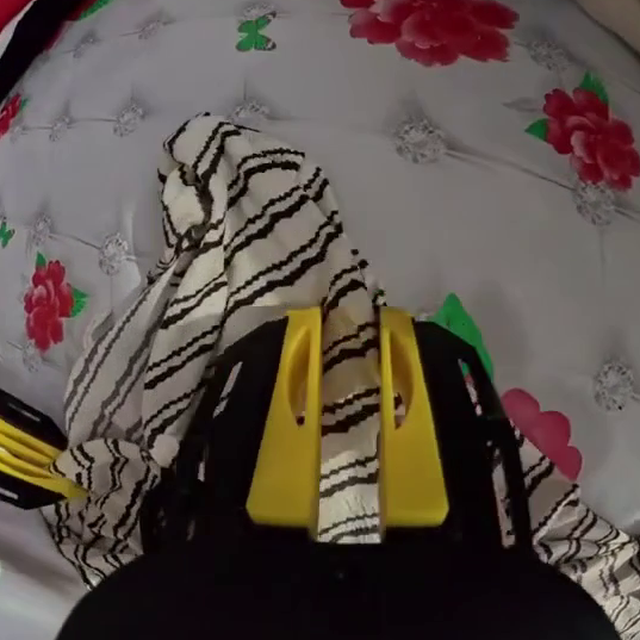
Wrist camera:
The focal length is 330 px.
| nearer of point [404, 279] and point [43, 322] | Point [404, 279] |
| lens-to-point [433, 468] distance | 6.5 centimeters |
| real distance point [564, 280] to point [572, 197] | 4.9 centimeters |
